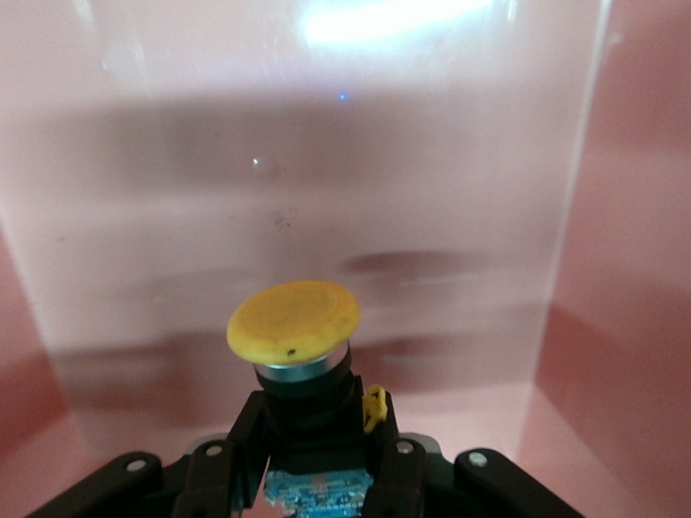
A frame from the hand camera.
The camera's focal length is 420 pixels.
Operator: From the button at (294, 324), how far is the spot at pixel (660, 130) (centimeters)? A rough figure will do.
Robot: 11 centimetres
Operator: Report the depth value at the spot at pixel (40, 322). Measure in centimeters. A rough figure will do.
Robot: 19 centimetres
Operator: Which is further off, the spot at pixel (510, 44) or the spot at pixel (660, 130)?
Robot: the spot at pixel (510, 44)
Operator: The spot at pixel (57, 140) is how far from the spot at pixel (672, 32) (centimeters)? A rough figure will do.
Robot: 19 centimetres
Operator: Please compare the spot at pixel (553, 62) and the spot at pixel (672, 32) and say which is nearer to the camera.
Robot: the spot at pixel (672, 32)
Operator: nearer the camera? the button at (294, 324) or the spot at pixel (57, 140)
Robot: the button at (294, 324)
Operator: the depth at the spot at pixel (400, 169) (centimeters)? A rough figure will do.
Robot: 15 centimetres
